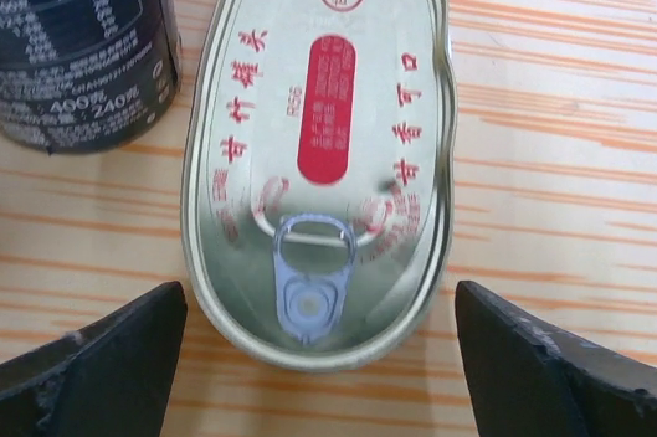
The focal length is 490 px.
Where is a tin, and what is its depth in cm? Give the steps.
Location: (319, 184)
Edges: (186, 146), (450, 155)
Size in pixels = √((450 − 186)² + (155 − 146)²) = 264 px
True size ≈ 7.2 cm
Distance from the camera = focal length × true size / size in pixels = 490 × 7.2 / 264 = 13.4 cm
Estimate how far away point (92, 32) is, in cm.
11.6
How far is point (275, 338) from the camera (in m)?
0.114
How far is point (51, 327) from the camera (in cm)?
14.2
